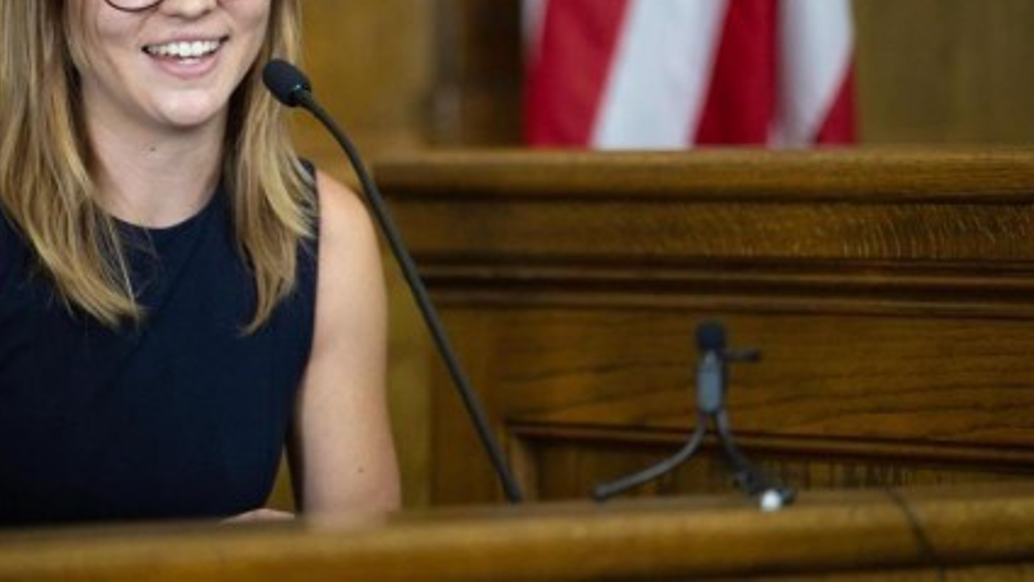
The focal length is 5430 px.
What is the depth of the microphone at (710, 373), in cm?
410.5
